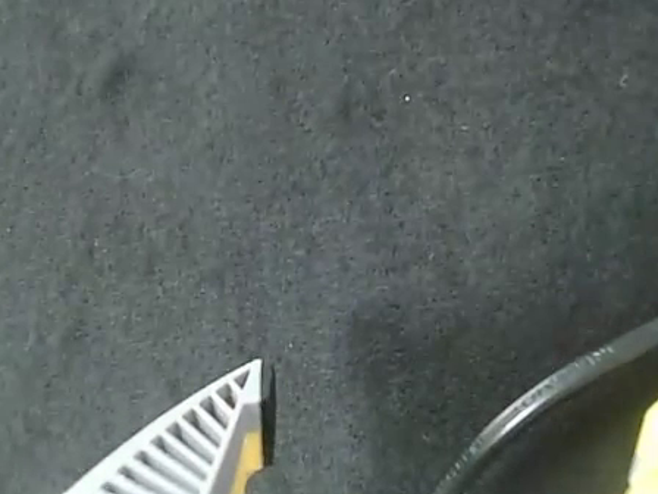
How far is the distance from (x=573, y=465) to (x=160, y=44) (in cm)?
16.5

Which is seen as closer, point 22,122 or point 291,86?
point 291,86

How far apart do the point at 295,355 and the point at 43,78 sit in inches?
5.31

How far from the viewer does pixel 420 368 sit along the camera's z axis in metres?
0.155

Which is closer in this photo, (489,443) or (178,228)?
(489,443)

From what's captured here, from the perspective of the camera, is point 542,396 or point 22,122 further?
point 22,122

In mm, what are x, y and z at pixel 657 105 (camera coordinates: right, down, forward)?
(70, -30, 145)

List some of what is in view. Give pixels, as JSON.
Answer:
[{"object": "black cable", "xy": [511, 422]}]

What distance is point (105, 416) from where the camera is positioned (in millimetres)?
190

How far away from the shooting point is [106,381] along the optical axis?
0.193m

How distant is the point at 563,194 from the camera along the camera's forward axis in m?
0.150

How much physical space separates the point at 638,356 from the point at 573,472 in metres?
0.029

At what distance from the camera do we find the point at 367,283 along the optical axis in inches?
6.44

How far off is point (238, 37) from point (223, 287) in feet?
0.240

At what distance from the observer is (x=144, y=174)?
7.97 inches

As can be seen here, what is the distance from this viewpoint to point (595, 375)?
0.465ft

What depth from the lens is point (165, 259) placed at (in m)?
0.193

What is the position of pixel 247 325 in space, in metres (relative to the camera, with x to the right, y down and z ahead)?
(-0.022, 0.021, 0.176)
